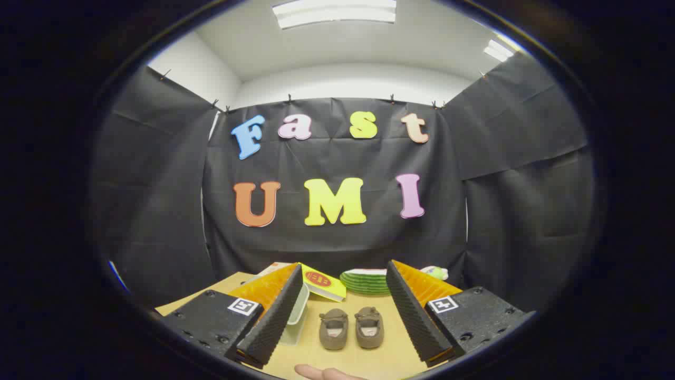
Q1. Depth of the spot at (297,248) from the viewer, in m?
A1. 0.924 m

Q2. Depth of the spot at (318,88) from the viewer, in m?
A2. 1.466 m

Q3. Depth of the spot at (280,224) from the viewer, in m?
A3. 0.962 m

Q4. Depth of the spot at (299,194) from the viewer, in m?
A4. 1.014 m

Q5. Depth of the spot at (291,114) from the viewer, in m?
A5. 1.172 m

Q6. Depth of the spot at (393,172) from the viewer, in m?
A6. 1.028 m

